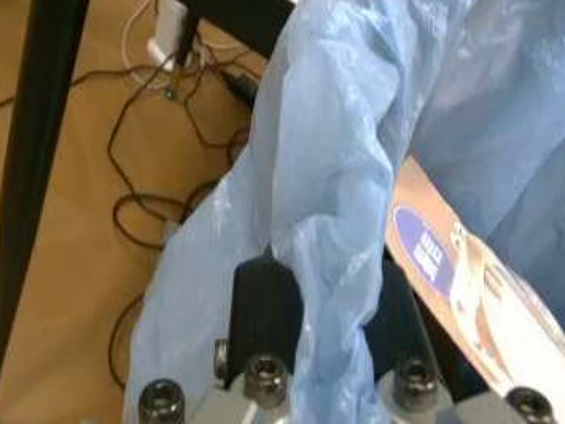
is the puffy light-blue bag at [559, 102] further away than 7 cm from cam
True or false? true
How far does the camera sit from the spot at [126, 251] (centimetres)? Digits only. 108.8
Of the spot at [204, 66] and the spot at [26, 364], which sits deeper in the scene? spot at [204, 66]
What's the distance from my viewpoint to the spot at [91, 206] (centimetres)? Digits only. 110.9
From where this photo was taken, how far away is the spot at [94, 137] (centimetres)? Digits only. 120.3
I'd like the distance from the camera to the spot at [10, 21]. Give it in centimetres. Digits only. 127.7
